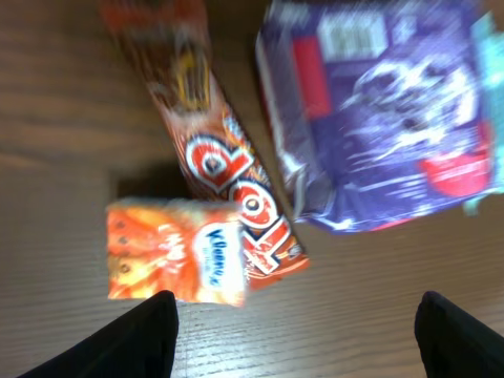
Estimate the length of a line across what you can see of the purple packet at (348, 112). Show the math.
Real size ≈ 12.0 cm
Endpoints: (270, 121), (480, 99)
Size in the image = √((480 - 270)² + (121 - 99)²) = 211 px
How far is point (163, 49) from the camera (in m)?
0.17
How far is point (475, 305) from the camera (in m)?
0.29
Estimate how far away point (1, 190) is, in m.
0.17
